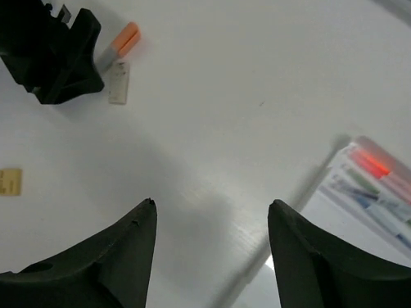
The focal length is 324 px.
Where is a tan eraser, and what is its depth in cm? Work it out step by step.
Location: (9, 182)
Edge pixels: (9, 196), (10, 168)
Apparent size = sqrt((10 - 9)^2 + (196 - 168)^2) = 28 px
Physical size ≈ 3.5 cm
Distance = focal length * physical size / apparent size = 324 * 3.5 / 28 = 40.5 cm
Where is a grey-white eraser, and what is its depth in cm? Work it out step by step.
Location: (118, 83)
Edge pixels: (117, 103), (121, 59)
Apparent size = sqrt((121 - 117)^2 + (103 - 59)^2) = 44 px
Physical size ≈ 5.7 cm
Distance = focal length * physical size / apparent size = 324 * 5.7 / 44 = 42.0 cm
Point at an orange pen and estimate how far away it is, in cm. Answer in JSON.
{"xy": [121, 42], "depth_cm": 40.4}
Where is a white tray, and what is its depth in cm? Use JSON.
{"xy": [346, 226], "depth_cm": 39.6}
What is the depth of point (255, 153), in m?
0.409
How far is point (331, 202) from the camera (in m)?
0.399
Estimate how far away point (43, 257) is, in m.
0.383
